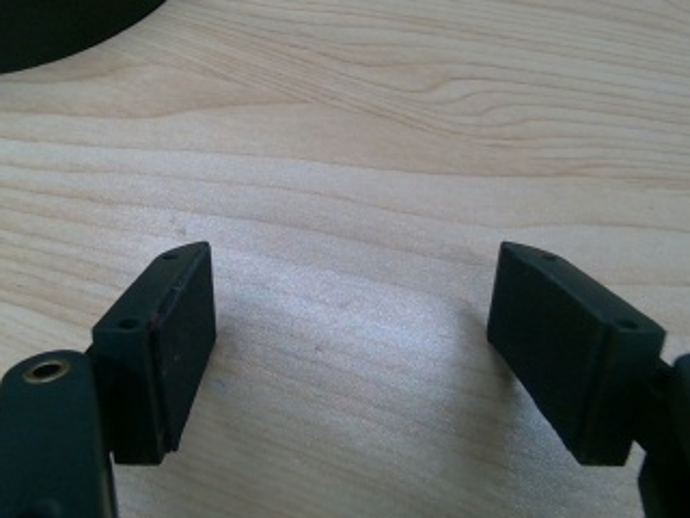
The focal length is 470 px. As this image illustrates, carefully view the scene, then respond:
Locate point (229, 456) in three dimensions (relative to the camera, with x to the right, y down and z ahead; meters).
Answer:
(-0.023, 0.039, 0.092)

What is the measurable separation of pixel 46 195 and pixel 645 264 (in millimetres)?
153

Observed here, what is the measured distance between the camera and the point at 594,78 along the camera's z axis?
0.150 meters

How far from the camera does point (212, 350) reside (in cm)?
10.3

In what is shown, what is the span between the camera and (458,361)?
0.104 metres

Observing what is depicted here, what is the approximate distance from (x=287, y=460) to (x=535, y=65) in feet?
0.450

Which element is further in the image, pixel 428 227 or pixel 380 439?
pixel 428 227

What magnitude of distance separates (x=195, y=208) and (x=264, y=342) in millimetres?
41

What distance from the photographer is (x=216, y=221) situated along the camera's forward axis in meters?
0.118

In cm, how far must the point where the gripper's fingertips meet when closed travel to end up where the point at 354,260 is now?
0.7

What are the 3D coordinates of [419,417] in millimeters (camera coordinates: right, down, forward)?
(15, 33, 98)

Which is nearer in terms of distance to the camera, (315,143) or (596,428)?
(596,428)

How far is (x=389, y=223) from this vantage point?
0.120 m

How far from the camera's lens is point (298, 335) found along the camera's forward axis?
0.105 m

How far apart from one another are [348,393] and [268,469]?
22 millimetres

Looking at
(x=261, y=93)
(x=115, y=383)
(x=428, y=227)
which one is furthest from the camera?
(x=261, y=93)

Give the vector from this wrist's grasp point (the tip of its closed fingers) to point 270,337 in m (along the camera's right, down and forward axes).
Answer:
(-0.018, 0.011, -0.009)

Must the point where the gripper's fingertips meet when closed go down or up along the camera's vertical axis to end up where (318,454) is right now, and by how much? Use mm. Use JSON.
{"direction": "down", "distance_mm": 33}

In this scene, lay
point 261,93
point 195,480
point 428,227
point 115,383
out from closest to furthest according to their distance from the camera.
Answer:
point 115,383, point 195,480, point 428,227, point 261,93

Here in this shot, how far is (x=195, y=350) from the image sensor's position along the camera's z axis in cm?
8.1

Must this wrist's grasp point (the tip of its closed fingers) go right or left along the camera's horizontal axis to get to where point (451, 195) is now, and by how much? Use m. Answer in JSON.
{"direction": "right", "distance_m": 0.027}

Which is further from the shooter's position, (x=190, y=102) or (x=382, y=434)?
(x=190, y=102)

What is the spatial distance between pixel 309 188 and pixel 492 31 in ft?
0.293

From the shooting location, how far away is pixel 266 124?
13.5 cm

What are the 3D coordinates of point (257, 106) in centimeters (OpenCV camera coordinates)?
(-2.6, -4.5, 13.8)

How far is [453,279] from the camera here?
0.114m

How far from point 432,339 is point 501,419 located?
21 mm
